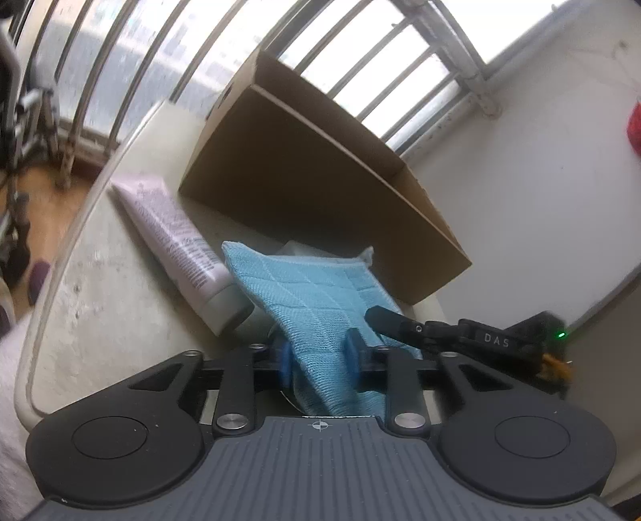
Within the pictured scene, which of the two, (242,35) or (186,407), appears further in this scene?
(242,35)

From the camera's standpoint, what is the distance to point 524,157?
2.268 feet

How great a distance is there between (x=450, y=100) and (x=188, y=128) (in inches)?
31.47

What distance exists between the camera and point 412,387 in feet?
0.250

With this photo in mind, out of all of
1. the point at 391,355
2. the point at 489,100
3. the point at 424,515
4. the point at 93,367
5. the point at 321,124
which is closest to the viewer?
the point at 424,515

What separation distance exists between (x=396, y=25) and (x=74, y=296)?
2.738ft

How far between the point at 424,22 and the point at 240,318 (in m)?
0.847

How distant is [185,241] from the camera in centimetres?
18.7

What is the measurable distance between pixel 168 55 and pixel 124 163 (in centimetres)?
51.5

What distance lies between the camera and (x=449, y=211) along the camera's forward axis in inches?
33.33

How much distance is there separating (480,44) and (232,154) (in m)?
0.992

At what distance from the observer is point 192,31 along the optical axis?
46.5 cm

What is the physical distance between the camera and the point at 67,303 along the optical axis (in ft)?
0.406

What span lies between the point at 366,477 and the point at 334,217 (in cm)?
26.2

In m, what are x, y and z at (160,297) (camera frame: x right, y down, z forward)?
(-0.107, 0.020, 0.176)

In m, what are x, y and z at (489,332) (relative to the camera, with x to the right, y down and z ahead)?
(0.111, 0.044, 0.177)

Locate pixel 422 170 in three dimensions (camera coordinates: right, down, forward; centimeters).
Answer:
(33.2, -32.6, 94.6)

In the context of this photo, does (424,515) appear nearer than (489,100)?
Yes

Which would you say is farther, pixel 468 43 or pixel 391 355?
pixel 468 43

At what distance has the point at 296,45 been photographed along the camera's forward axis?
1.871 feet

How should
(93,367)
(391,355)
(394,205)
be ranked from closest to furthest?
(391,355) < (93,367) < (394,205)

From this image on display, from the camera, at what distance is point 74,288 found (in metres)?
0.132

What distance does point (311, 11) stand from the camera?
1.692ft
